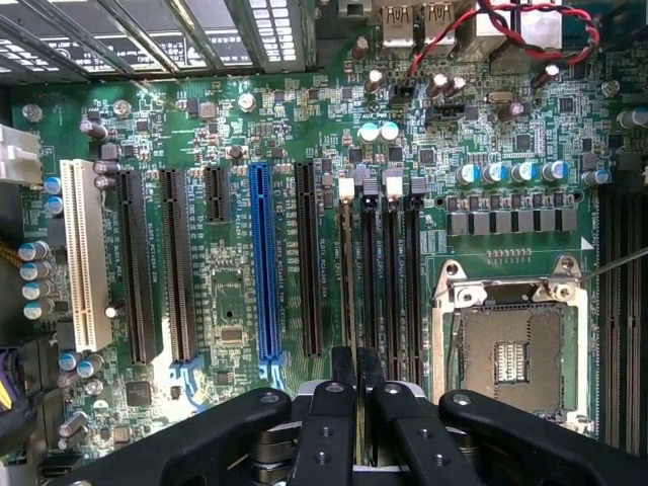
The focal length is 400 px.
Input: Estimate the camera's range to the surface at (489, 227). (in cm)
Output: Roughly 18.7 cm from the viewpoint.
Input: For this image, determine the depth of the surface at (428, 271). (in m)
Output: I'd estimate 0.192 m.
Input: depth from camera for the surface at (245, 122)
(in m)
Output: Maybe 0.187 m.
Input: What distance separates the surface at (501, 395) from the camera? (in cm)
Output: 19.4 cm, roughly.
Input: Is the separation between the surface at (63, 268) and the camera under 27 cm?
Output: Yep.
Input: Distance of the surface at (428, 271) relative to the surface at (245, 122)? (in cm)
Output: That's roughly 11.3 cm.
